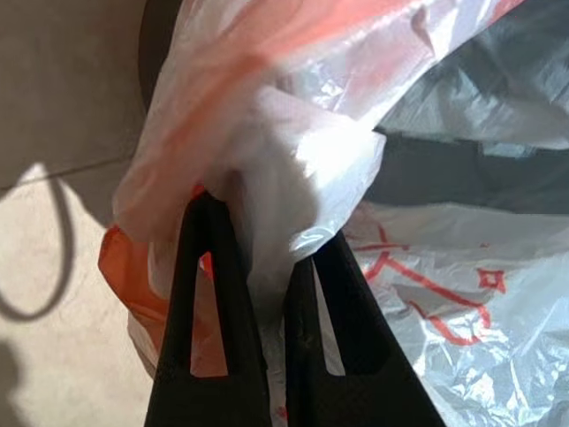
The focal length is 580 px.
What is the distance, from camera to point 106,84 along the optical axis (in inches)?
14.99

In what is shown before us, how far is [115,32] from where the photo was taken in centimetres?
37.1

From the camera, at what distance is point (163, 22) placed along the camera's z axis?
1.222 ft

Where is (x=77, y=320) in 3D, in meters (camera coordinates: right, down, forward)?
(-0.163, 0.084, 0.432)

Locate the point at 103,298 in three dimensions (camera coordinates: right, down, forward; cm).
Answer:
(-14.4, 6.7, 43.9)

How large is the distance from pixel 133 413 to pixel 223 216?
40.5 cm

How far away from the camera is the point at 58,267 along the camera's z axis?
1.352 ft

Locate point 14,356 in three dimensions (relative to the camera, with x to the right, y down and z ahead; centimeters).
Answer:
(-20.8, 11.0, 41.5)

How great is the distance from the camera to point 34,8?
34.4 centimetres

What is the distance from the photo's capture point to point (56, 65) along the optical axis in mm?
363

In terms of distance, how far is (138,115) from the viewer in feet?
1.306

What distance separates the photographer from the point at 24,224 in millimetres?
391

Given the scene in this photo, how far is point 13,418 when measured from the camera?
425mm
